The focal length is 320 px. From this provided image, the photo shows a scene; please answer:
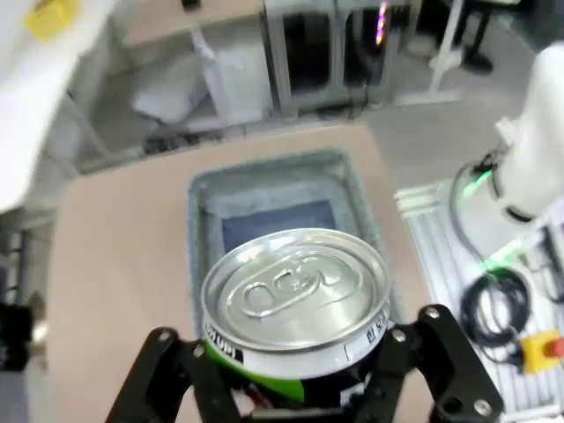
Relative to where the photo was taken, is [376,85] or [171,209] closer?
[171,209]

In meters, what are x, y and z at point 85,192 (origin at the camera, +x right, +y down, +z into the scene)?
(-0.369, -0.045, 0.519)

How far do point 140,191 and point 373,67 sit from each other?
138.8 cm

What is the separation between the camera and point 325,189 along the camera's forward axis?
0.458 m

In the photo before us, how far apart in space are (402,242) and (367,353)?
1.190 feet

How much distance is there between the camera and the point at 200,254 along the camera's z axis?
391mm

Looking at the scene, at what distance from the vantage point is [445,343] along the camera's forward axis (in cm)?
9.6

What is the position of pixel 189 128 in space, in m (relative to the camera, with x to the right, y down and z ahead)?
(-0.526, -0.494, 1.691)

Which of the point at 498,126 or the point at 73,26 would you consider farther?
the point at 73,26

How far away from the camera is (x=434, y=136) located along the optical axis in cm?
156.3

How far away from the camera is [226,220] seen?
46.0cm

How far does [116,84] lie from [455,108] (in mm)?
2309

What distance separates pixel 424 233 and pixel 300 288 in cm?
53.4

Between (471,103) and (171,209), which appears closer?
(171,209)

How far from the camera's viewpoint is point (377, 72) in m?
1.489

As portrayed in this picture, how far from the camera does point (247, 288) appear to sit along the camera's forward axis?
0.115 metres

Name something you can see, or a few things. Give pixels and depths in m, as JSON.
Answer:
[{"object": "dark-lined basket", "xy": [201, 231], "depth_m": 0.419}]

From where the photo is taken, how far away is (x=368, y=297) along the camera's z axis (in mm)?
106
